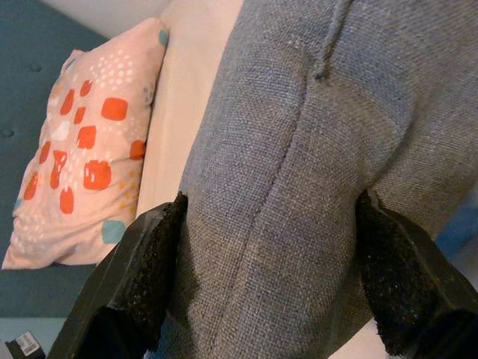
How far is the pillow near column 75, row 209 to the grey cloth near column 293, row 140? In cm, please. Approx. 68.2 centimetres
Tell me how long the pillow near column 75, row 209 is, end to end. In cm, please. Approx. 56.6 centimetres
Find the depth of the pillow near column 75, row 209. In cm, please. Approx. 65.2 centimetres
